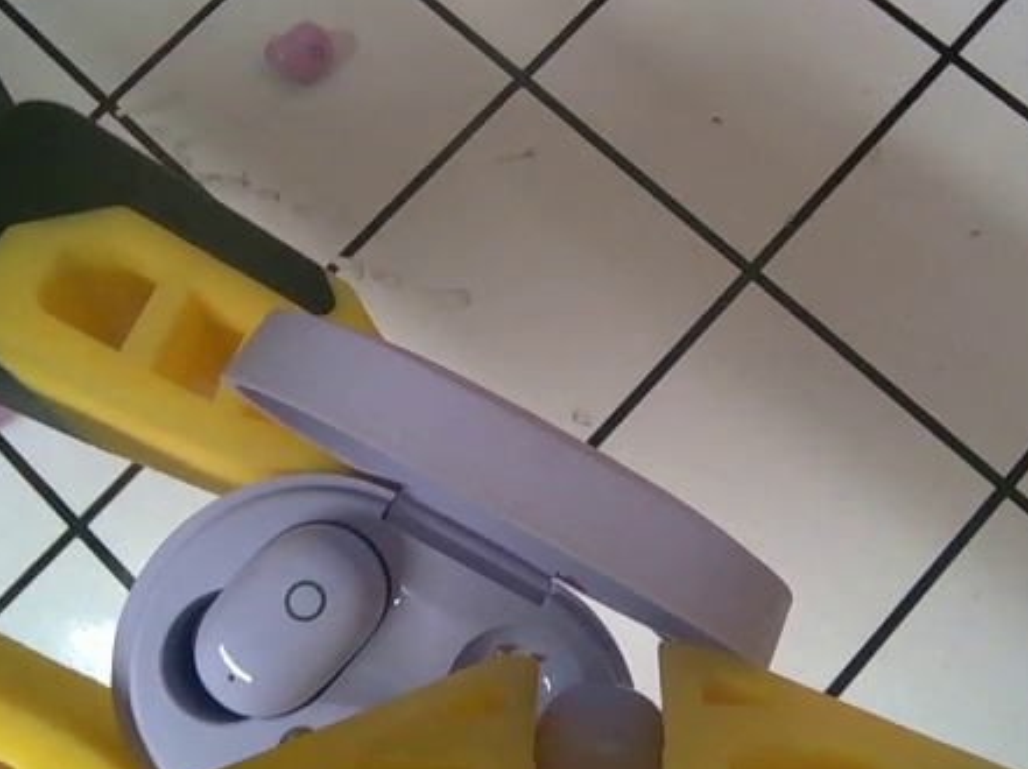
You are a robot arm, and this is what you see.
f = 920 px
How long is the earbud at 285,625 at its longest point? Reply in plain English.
2.2 cm end to end.
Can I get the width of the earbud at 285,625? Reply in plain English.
1.5 cm
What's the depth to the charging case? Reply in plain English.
It's roughly 8.2 cm from the lens.
